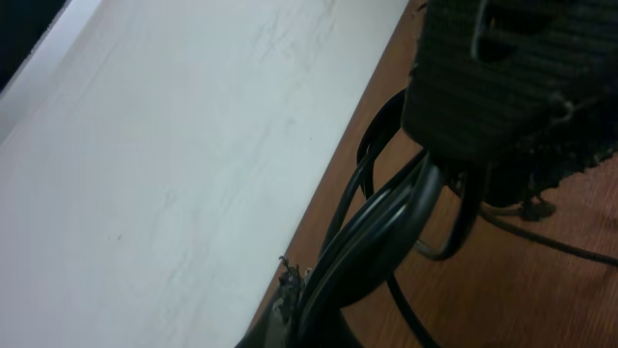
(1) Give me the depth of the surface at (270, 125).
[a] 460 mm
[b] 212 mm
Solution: a
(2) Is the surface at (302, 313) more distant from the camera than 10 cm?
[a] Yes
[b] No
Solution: b
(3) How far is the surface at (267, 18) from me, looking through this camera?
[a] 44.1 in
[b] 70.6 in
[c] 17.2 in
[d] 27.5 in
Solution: c
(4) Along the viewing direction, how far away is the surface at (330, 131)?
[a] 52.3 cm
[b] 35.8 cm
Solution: a
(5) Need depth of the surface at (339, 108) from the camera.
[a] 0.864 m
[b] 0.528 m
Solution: b
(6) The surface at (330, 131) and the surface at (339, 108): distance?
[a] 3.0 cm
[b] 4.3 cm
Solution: b
